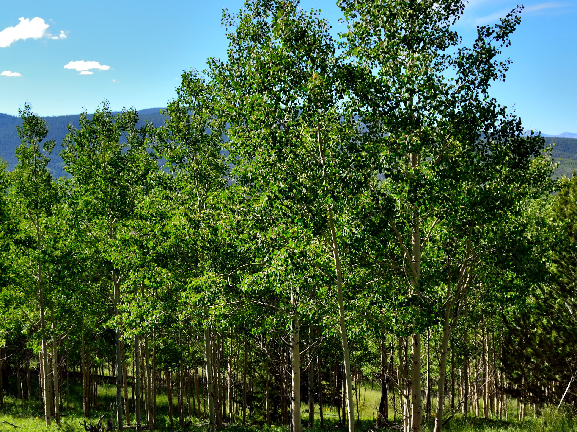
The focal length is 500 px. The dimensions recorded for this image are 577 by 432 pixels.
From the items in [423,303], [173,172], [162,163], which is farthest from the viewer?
[162,163]

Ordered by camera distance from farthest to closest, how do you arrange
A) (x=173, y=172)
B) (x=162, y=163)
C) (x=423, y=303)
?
(x=162, y=163) → (x=173, y=172) → (x=423, y=303)

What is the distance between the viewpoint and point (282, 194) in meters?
13.3

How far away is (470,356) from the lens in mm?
32655

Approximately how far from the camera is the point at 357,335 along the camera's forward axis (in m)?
13.4

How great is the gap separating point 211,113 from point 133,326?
29.5 feet

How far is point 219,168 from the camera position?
905 inches

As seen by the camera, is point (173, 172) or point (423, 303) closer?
point (423, 303)

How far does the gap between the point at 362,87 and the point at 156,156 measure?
14350 mm

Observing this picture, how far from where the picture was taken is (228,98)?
1522 centimetres

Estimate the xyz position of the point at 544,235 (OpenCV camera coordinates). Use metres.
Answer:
(7.68, 0.58, 14.84)

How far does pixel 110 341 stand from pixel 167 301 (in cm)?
2192

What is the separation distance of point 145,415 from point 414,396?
2695 cm

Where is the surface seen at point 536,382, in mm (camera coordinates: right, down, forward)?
(12338, 8255, 24055)

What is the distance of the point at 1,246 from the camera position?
74.6 ft

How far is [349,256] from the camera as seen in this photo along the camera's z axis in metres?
14.1

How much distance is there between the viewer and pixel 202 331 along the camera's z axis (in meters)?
24.8

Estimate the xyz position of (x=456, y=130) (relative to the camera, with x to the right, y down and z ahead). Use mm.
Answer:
(4407, -2213, 13202)

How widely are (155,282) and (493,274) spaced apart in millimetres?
11674

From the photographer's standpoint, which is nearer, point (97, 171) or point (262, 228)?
point (262, 228)

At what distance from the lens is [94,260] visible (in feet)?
79.6

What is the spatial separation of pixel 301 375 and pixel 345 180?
74.0 ft

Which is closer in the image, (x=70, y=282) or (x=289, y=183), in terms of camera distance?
(x=289, y=183)
